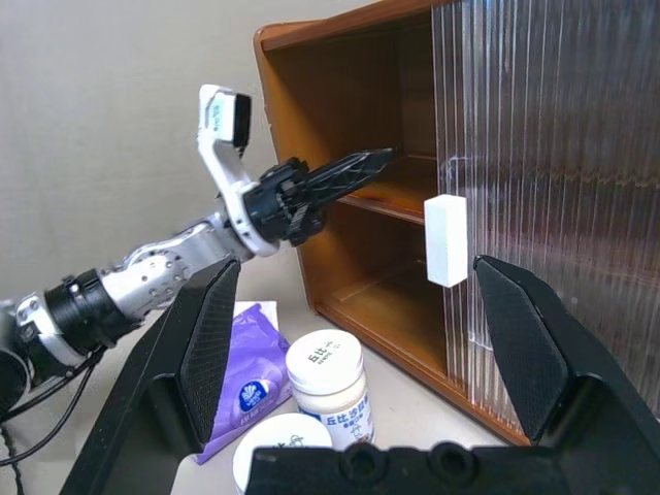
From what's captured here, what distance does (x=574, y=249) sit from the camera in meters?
0.203

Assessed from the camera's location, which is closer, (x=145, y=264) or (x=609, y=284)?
(x=609, y=284)

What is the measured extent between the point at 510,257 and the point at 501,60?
0.347 feet

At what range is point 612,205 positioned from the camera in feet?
0.599

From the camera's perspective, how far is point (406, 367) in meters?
0.353

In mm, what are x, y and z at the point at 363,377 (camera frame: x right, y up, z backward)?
(27, -89, -276)

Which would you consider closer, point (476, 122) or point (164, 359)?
point (164, 359)

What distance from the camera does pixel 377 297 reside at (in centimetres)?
45.8

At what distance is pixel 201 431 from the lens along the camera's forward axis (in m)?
0.076

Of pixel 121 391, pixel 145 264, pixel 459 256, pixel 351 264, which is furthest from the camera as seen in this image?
pixel 351 264

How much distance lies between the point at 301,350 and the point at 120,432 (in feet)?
0.733

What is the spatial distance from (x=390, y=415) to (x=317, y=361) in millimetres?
102

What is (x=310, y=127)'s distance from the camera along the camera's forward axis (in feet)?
1.321

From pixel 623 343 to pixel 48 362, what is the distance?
0.355 meters

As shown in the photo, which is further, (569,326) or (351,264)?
(351,264)

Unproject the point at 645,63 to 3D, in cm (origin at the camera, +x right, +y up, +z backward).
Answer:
(12.4, 7.1, -15.6)

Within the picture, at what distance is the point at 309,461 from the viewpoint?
0.202 ft

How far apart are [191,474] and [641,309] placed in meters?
0.312

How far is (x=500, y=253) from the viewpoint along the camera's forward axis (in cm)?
23.9

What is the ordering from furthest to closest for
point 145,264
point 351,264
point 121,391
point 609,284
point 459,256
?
point 351,264 > point 145,264 > point 459,256 > point 609,284 > point 121,391

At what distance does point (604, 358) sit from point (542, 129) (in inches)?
6.18

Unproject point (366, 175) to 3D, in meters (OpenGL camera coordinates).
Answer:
(0.031, 0.052, -0.298)

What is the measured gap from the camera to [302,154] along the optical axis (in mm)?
406
